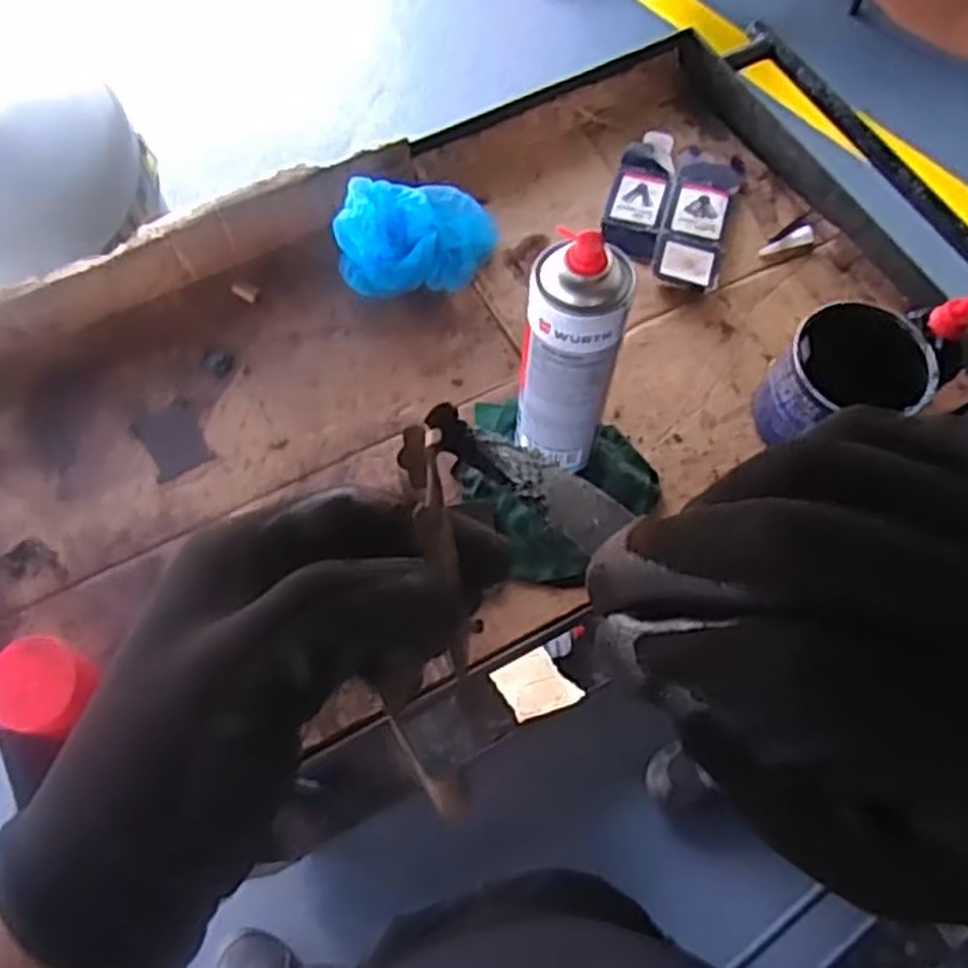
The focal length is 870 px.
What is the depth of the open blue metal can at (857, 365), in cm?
66.5
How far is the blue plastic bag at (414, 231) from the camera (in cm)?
76.6
